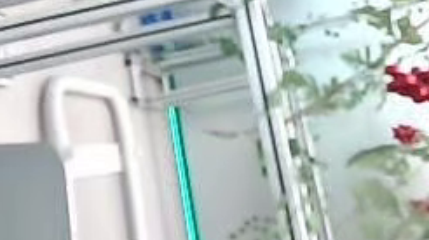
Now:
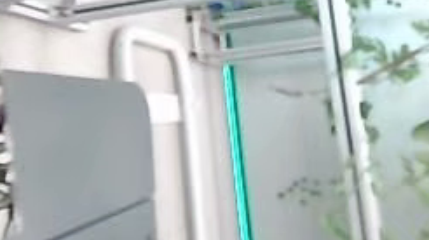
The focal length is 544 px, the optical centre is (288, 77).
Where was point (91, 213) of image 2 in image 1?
out of view
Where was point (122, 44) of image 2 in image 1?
[53, 96]
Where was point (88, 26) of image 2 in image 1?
[12, 81]
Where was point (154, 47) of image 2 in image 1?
[89, 96]
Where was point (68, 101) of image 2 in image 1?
out of view
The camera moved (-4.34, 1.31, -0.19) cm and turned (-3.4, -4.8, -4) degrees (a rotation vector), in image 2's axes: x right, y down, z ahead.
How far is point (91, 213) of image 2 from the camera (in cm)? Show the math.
Same point in image 1: out of view, so can't triangulate
Estimated depth ≈ 50.5 cm
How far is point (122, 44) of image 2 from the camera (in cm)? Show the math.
Same point in image 1: (53, 96)
Lens distortion: small
Corrected for the turn = (53, 96) rotated by (3.4, 4.8, 4) degrees = (106, 49)
Shift in x = 106 − 122 = -16 px
Pixels from centre = 106 − 288 = -182 px
Depth = (focal length × move right − pixels from centre × move ahead) / shift = (544 × (-4.34) − (-182) × (-0.19)) / (-16) = (-2360.96 − 34.58) / (-16) = -2395.54 / (-16) = 149.7 cm
